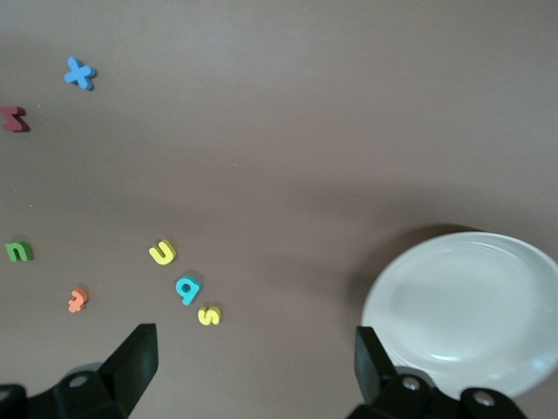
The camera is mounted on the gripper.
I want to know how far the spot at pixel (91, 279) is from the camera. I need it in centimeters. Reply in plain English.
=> The distance between the lens and the spot at pixel (91, 279) is 40.3 cm.
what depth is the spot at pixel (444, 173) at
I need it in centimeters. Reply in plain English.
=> The spot at pixel (444, 173) lies at roughly 31.9 cm from the camera.
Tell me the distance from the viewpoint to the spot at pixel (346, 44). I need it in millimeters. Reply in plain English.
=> The estimated depth of the spot at pixel (346, 44) from the camera is 300 mm.
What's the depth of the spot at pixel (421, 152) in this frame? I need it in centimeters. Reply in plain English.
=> The depth of the spot at pixel (421, 152) is 31.6 cm.
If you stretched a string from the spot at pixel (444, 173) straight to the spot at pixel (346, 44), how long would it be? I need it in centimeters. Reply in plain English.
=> The spot at pixel (444, 173) and the spot at pixel (346, 44) sit about 15.0 cm from each other.
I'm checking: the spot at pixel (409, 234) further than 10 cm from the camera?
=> Yep
